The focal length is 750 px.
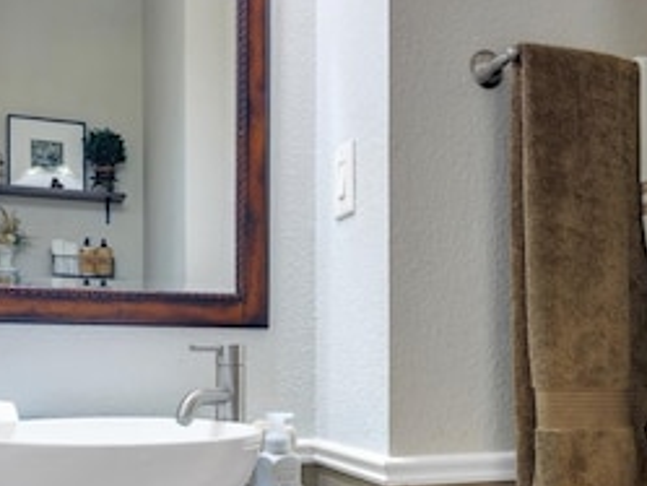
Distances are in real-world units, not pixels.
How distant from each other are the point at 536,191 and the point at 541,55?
0.22 meters

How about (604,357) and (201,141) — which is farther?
(201,141)

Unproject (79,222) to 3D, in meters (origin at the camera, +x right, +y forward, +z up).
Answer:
(-0.46, 1.45, 0.03)

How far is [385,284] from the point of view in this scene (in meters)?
1.23

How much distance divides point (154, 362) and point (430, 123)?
2.20 ft

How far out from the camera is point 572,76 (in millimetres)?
1295

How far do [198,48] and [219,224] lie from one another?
349 mm

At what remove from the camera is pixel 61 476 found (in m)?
0.90

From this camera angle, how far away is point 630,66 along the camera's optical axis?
4.44ft

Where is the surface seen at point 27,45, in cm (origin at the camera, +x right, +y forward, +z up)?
(-55, 146, 35)

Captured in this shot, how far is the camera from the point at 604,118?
4.29 ft

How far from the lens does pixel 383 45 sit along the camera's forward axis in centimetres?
129

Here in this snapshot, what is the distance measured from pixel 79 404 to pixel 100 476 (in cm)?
51

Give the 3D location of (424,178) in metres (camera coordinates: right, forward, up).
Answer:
(0.17, 1.26, 0.10)

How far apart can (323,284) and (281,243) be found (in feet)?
0.41

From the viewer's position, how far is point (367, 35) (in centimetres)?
136

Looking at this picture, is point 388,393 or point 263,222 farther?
point 263,222

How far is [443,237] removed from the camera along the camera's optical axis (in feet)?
4.13

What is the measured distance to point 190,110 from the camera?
154cm

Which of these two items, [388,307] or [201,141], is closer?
[388,307]

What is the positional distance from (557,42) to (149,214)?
81 centimetres
